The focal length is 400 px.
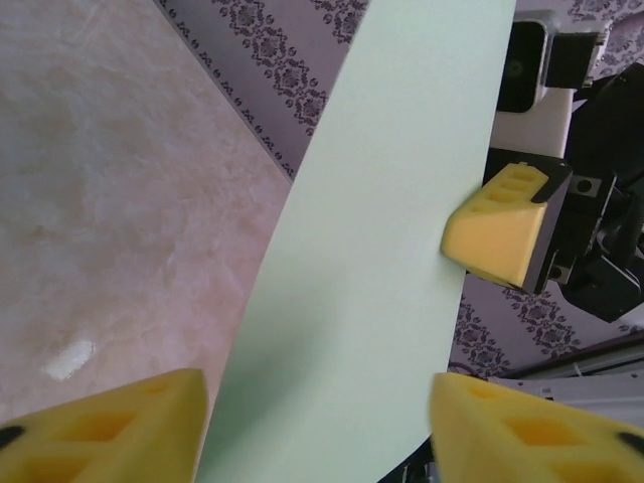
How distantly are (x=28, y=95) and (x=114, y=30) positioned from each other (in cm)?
18.1

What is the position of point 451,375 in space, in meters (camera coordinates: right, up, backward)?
(0.029, -0.028, -0.085)

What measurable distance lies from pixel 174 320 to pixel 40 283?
0.371 ft

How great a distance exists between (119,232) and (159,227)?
1.79 inches

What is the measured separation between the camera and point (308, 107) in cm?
67.0

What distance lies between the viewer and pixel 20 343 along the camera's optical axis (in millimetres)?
266

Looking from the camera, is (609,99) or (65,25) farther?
(65,25)

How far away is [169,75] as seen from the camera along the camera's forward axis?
52.7 cm

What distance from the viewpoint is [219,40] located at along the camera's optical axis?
0.658 m

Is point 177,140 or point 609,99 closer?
point 609,99

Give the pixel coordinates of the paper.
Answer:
(382, 252)

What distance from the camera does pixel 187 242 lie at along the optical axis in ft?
1.388

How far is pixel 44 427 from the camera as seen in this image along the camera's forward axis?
64mm

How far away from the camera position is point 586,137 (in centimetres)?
19.4

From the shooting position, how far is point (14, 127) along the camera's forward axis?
0.329 metres

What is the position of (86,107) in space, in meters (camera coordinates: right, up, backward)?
(-0.232, 0.139, -0.396)

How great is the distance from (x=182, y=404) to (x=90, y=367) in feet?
0.864
